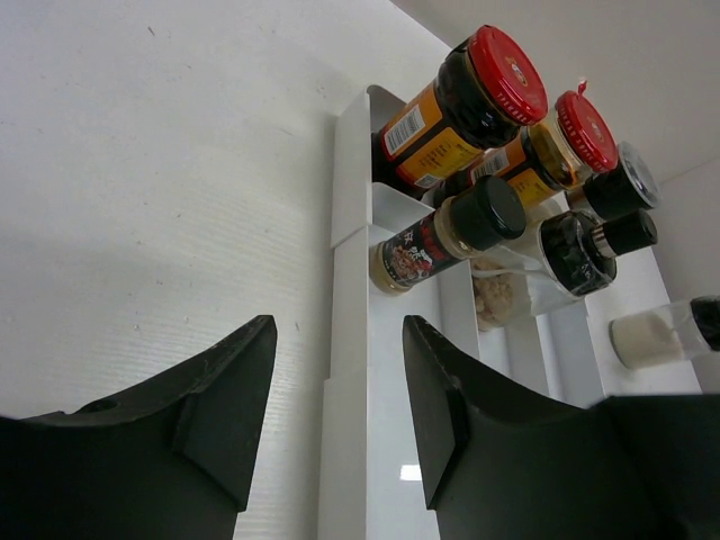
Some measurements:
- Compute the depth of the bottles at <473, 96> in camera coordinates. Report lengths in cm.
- 25.2 centimetres
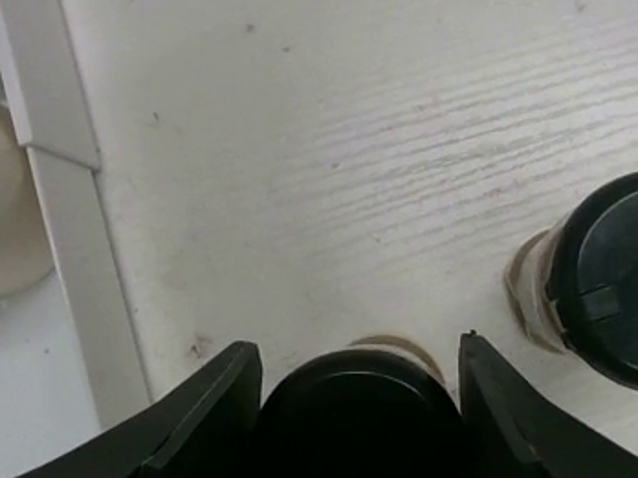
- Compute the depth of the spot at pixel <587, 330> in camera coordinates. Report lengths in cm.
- 12.5 centimetres
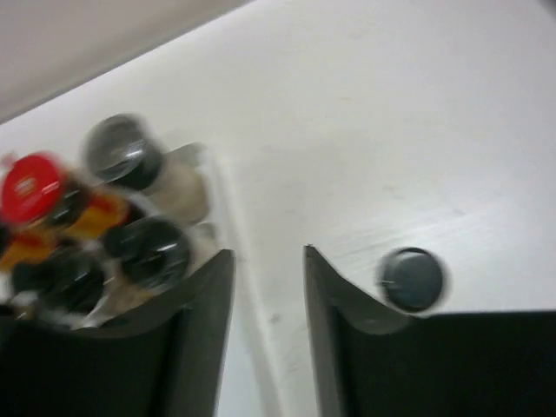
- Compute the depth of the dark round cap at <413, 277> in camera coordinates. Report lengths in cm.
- 21.3 centimetres
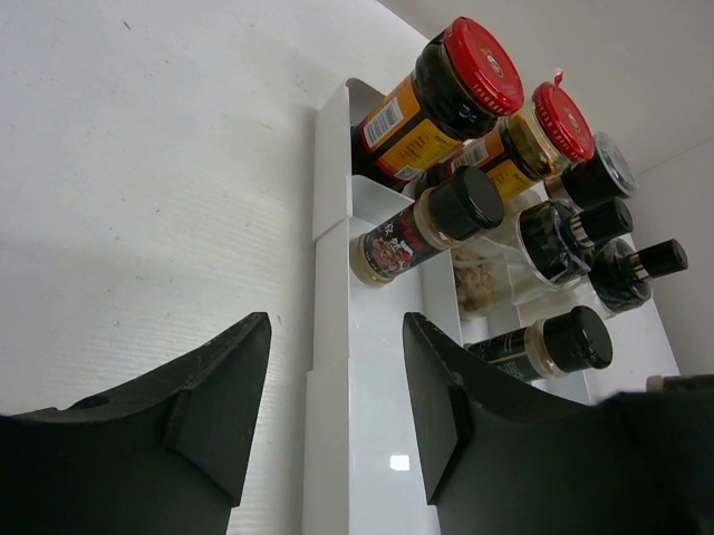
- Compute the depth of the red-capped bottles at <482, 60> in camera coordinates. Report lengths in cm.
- 25.2 centimetres
